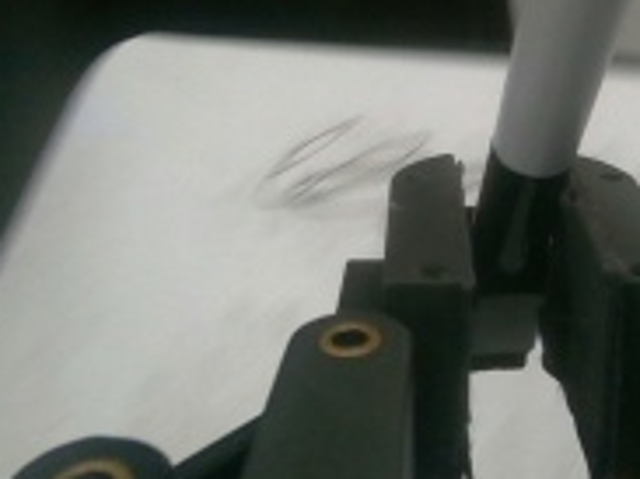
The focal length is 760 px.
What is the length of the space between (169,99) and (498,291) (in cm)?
24.0

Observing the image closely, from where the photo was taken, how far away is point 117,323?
285 mm

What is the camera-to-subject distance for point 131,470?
6.3 centimetres

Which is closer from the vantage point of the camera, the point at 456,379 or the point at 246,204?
the point at 456,379

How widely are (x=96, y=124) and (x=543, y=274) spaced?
0.282 metres

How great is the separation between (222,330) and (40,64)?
0.938m

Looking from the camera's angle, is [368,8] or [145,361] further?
[368,8]

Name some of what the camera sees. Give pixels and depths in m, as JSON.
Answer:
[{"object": "scribble", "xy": [337, 159], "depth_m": 0.240}]

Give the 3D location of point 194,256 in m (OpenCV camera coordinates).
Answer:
(-0.041, 0.005, 0.270)

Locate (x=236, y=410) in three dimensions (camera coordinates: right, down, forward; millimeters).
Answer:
(-23, 50, 233)

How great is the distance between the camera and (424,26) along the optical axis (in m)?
1.612

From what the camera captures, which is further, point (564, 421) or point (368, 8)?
point (368, 8)

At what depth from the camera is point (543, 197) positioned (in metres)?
0.087

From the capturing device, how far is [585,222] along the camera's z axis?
81mm

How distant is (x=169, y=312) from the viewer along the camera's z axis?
268 mm

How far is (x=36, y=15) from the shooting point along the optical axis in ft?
3.478

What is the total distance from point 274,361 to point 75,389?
0.094 metres

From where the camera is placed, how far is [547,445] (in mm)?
167
